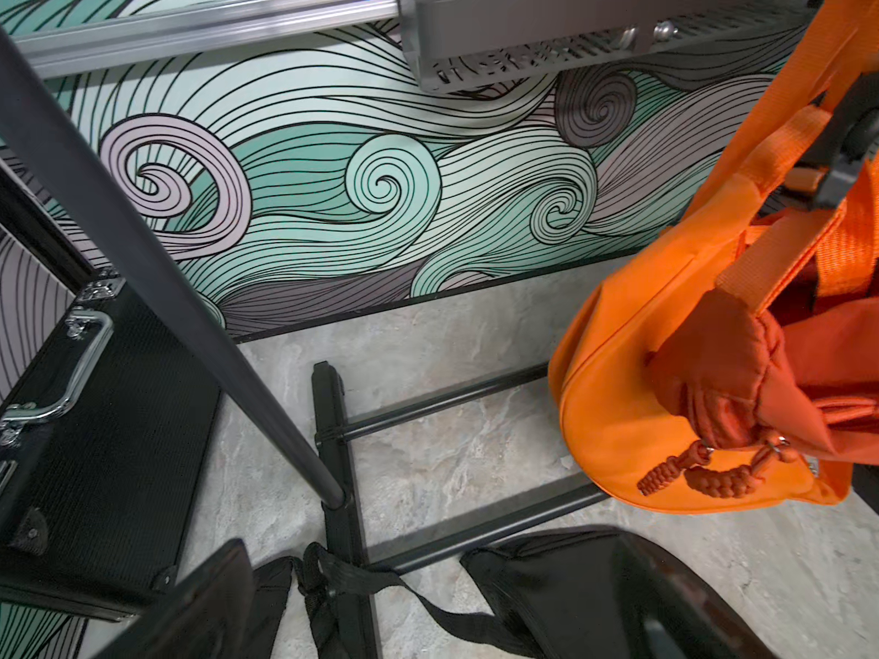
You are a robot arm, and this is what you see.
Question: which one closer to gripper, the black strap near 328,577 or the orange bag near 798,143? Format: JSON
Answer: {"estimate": "orange bag"}

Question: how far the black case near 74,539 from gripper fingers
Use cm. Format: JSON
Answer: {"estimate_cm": 36.1}

